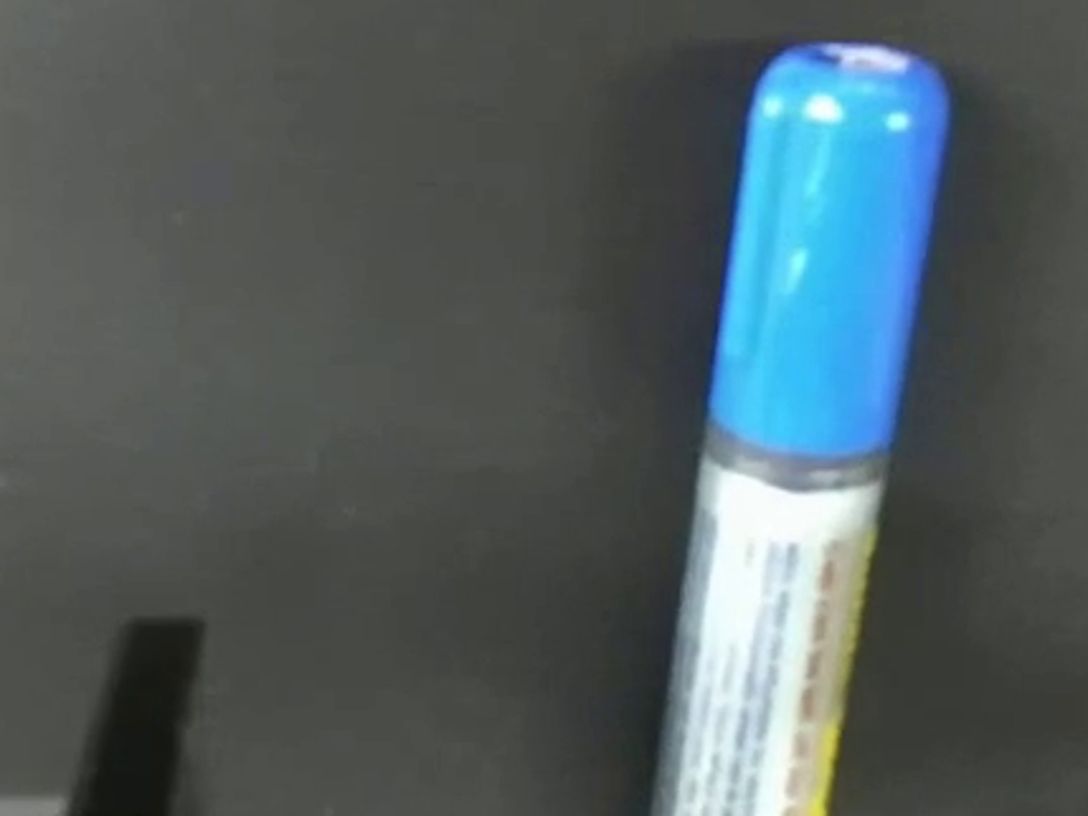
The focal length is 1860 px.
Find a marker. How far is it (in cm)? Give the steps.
Position in the image: (782, 619)
Endpoints: (686, 565), (864, 593)
Apparent size = √((864 − 686)² + (593 − 565)²) = 180 px
True size ≈ 1.8 cm
Depth = focal length × true size / apparent size = 1860 × 1.8 / 180 = 18.6 cm
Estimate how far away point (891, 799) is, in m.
0.215
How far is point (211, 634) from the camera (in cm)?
20.5
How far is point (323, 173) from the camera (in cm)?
18.2
